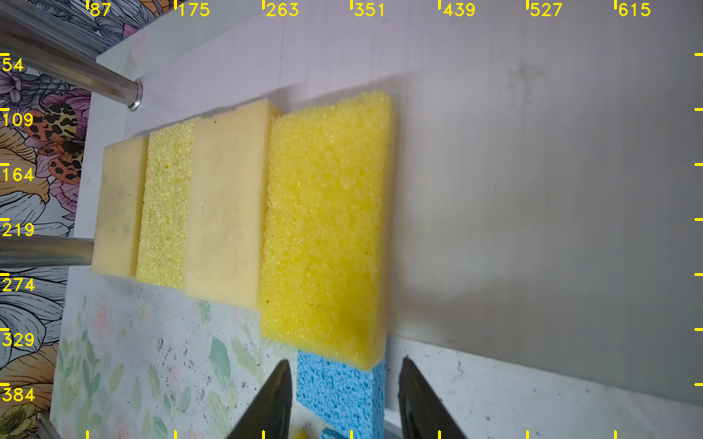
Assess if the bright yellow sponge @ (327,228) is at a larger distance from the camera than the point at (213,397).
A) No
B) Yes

A) No

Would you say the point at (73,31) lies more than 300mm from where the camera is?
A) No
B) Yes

B) Yes

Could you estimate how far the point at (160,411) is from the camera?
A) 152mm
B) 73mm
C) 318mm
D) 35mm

C) 318mm

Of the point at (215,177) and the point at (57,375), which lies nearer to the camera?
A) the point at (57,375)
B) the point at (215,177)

B) the point at (215,177)

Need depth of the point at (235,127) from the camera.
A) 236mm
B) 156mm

B) 156mm

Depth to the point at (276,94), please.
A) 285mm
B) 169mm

B) 169mm

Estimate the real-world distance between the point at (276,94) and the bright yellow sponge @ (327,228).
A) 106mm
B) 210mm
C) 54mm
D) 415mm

A) 106mm

